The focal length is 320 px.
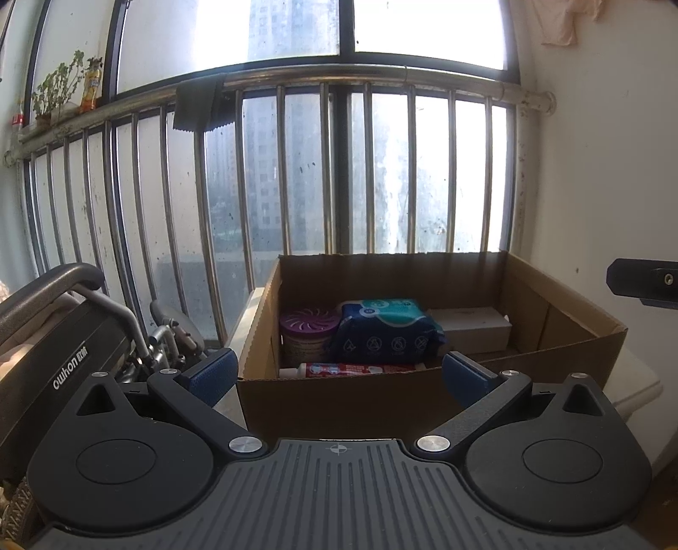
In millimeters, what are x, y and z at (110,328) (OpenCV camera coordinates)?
(-381, 81, 423)

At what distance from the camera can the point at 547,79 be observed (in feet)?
2.43

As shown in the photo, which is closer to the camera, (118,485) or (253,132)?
(118,485)

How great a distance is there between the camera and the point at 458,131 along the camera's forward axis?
85.7 centimetres

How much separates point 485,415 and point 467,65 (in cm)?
109.8

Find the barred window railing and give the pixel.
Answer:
[297,178]

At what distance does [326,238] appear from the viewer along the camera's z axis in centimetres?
93.2

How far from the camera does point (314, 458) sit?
0.189ft

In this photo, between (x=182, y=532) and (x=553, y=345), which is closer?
(x=182, y=532)

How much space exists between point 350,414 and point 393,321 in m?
0.18

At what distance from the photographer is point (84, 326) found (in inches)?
14.27

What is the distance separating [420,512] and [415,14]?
1.18m

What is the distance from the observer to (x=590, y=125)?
24.32 inches

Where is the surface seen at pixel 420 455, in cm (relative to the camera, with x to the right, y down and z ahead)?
(1.7, 3.8, 6.0)

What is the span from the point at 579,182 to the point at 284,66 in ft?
3.03

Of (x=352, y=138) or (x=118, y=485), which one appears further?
(x=352, y=138)

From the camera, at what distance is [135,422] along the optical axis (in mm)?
61

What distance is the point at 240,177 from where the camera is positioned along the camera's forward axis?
2.794ft
